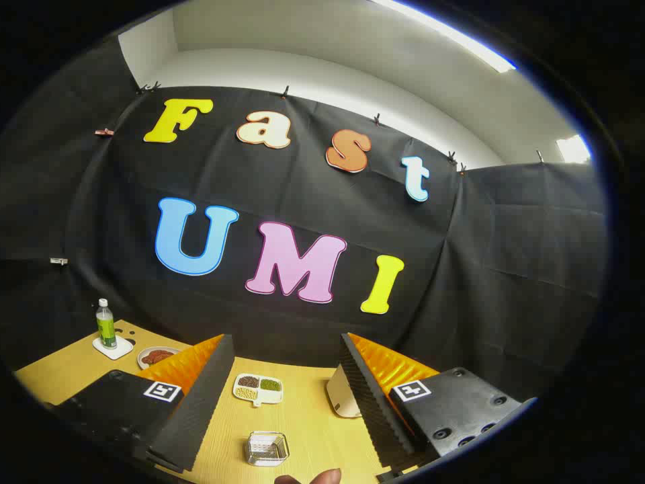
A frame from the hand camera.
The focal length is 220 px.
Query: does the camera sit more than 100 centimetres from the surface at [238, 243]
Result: no
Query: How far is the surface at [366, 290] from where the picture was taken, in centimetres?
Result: 92.0 centimetres
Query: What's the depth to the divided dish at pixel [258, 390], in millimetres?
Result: 516 millimetres
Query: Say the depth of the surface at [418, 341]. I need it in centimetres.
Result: 94.6 centimetres
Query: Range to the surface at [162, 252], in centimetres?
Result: 70.7 centimetres
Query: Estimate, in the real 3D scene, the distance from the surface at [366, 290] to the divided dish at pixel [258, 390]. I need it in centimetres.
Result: 62.4 centimetres
